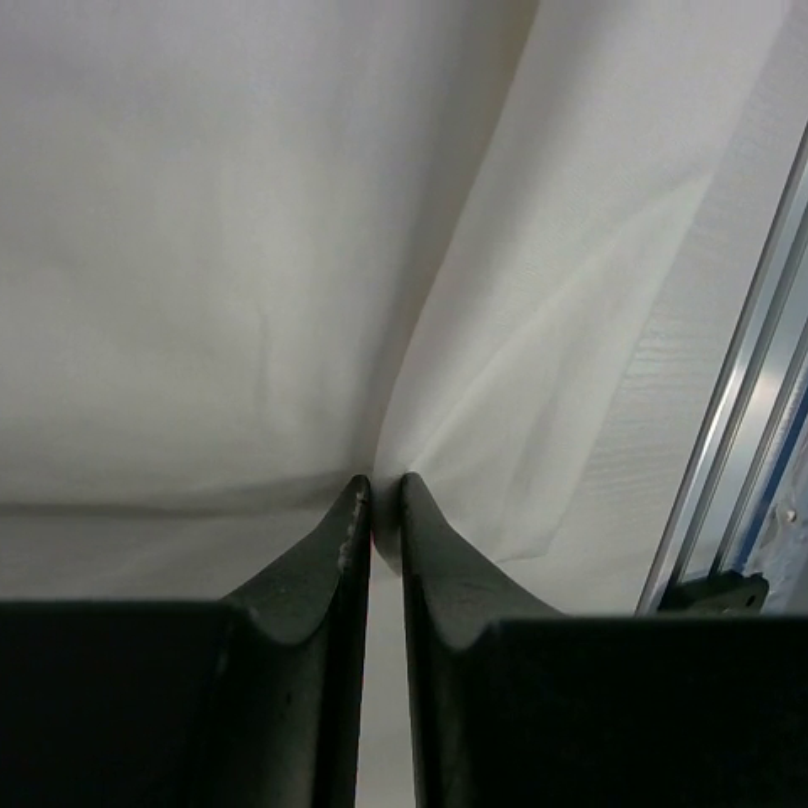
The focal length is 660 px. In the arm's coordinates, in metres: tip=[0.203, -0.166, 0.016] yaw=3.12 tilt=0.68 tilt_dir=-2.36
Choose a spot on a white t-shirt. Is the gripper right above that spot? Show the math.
White t-shirt: at (177, 255)
Spot straight below the gripper: (353, 464)
Offset right in the image ≈ -0.036 m
Offset up in the image ≈ 0.054 m
Image right, in the arm's axes = (cos(yaw), sin(yaw)) = (cos(3.12), sin(3.12)) = (-1.000, 0.022)
Image up, in the arm's axes = (-sin(yaw), cos(yaw)) = (-0.022, -1.000)
Move = offset right · image right + offset up · image up = -0.036 · (-1.000, 0.022) + 0.054 · (-0.022, -1.000) = (0.035, -0.055) m
Goal = tip + move = (0.203, -0.166) + (0.035, -0.055) = (0.238, -0.221) m
Distance to move = √(0.035² + (-0.055)²) = 0.065 m
Lined up (within 0.02 m)? 0.065 ≥ 0.02, so no
